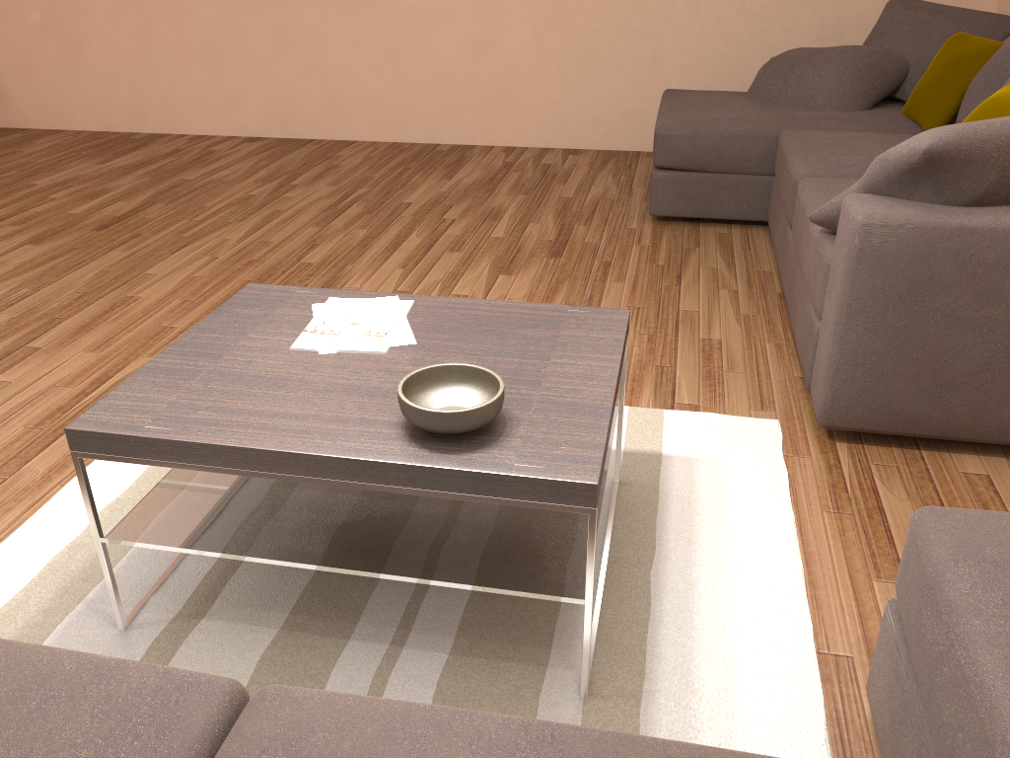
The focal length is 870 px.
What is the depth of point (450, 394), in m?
1.772
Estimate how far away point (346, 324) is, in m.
2.273
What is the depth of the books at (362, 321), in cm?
229.4
